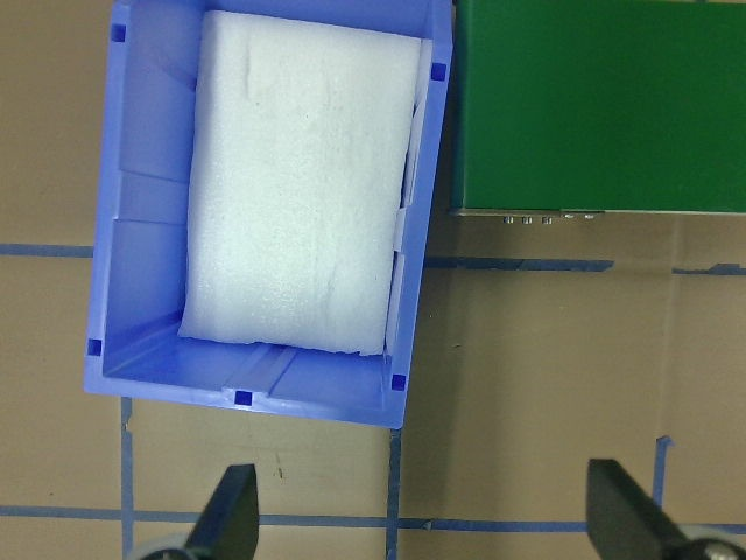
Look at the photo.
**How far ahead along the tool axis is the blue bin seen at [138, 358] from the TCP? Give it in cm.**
I'd say 21.4 centimetres.

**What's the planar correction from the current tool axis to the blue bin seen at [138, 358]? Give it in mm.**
Shift 180 millimetres left and 20 millimetres down.

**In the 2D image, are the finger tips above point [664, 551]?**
Yes.

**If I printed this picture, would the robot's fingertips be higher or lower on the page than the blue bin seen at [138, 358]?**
In the picture, the robot's fingertips appear lower than the blue bin seen at [138, 358].

